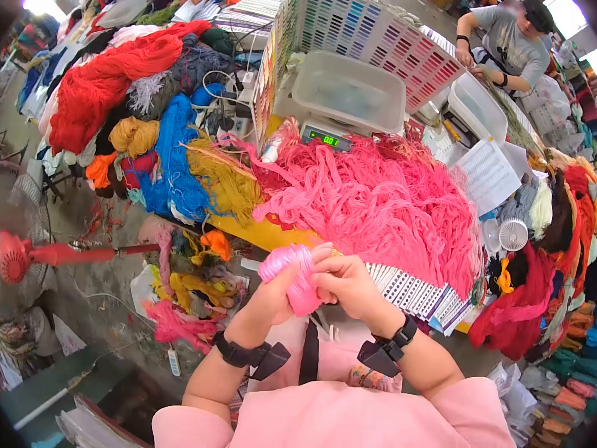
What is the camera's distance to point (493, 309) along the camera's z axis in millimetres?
627

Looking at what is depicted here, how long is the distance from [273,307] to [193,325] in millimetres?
1066

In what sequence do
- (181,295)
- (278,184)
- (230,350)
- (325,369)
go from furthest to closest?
(181,295) > (278,184) > (325,369) > (230,350)

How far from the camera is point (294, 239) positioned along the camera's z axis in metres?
0.599

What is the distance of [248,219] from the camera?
580mm

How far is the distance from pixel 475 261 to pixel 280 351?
72.5 cm

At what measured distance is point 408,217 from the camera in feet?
1.784

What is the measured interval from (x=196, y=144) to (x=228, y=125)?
0.097m

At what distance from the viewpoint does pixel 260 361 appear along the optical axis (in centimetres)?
28.4

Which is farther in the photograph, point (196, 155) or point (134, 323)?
point (134, 323)

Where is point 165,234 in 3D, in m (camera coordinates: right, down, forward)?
(-0.674, 0.054, 1.025)

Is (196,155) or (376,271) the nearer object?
(196,155)

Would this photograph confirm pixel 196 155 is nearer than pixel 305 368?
No

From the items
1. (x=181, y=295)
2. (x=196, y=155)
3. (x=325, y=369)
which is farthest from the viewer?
(x=181, y=295)

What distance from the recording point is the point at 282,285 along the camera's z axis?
26.1cm

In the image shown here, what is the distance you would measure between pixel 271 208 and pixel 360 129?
12.37 inches

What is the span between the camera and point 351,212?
53.0 cm

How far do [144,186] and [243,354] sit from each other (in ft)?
1.675

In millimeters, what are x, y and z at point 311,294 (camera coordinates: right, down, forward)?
(17, 92, 291)

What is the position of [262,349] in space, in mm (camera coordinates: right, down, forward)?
(-50, 176, 286)

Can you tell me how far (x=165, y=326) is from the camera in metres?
1.028

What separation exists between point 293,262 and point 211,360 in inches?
7.44

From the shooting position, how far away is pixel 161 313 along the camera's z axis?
1.033m
